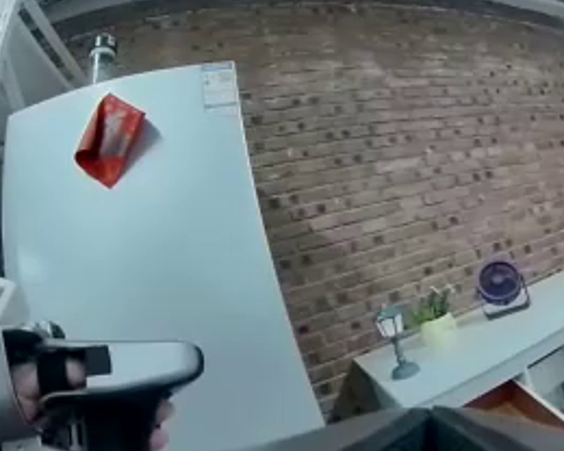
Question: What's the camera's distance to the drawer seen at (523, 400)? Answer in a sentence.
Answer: Measured from the camera, the drawer seen at (523, 400) is 595 millimetres away.

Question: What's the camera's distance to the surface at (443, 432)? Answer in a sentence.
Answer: Measured from the camera, the surface at (443, 432) is 81 millimetres away.

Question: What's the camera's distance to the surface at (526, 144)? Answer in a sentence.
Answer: Measured from the camera, the surface at (526, 144) is 1360 millimetres away.

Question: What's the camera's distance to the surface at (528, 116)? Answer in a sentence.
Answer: Measured from the camera, the surface at (528, 116) is 1406 millimetres away.

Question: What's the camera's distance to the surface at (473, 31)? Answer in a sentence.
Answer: Measured from the camera, the surface at (473, 31) is 1545 millimetres away.

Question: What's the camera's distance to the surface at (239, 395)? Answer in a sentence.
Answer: Measured from the camera, the surface at (239, 395) is 560 millimetres away.

